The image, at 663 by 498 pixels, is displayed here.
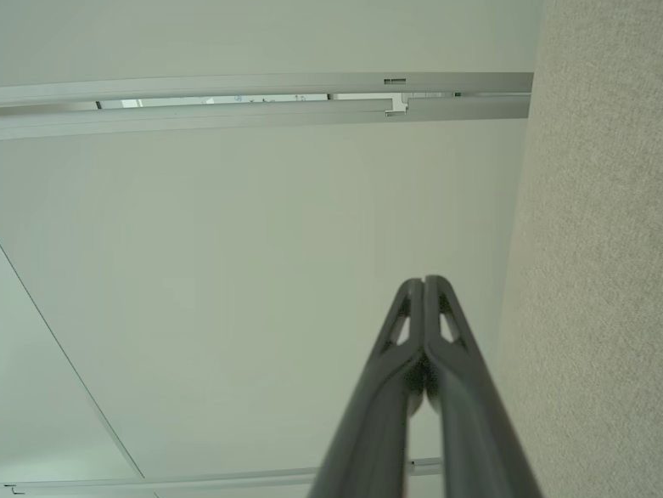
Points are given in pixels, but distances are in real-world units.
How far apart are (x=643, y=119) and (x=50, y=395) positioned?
125.5 centimetres

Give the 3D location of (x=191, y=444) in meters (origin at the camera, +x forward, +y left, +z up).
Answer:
(1.177, 0.364, -0.520)

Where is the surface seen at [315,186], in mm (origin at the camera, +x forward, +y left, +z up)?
(795, 27, 115)

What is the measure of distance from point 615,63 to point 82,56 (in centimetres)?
77.0

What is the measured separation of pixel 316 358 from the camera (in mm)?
1013

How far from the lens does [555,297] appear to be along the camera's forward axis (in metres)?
0.29

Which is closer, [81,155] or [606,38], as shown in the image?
[606,38]

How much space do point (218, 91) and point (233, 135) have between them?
0.239 feet

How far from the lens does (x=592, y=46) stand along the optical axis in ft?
0.77

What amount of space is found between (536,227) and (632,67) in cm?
17.3

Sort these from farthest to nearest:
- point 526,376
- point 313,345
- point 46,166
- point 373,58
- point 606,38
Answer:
1. point 313,345
2. point 46,166
3. point 373,58
4. point 526,376
5. point 606,38

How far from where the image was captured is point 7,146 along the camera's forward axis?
31.04 inches

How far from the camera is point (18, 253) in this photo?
2.928ft

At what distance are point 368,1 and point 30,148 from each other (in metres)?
0.61

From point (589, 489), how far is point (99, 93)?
2.687 ft

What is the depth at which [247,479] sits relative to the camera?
121.3 centimetres

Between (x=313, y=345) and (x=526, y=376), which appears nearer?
(x=526, y=376)

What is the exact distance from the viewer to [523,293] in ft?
1.25

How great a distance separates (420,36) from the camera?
0.65 meters

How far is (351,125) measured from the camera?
731mm

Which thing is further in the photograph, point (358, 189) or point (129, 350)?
point (129, 350)

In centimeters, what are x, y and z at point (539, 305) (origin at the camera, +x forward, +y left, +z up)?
(33.0, -17.6, -4.8)

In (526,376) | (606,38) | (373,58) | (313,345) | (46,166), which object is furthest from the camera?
(313,345)
